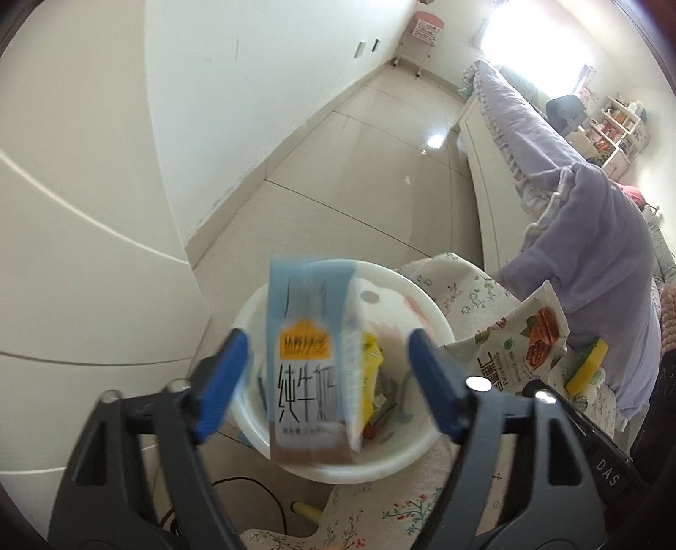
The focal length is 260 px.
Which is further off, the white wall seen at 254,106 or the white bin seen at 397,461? the white wall
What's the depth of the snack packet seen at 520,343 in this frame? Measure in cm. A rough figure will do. 13 cm
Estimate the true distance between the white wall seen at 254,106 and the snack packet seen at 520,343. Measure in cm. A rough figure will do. 54 cm
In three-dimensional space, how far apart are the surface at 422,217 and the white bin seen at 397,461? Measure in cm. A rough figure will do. 75 cm
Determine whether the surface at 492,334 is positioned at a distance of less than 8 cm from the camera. no
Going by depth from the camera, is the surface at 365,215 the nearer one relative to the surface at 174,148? no
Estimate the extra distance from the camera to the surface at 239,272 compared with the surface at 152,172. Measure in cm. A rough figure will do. 37 cm
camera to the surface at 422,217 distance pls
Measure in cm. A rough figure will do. 78 cm
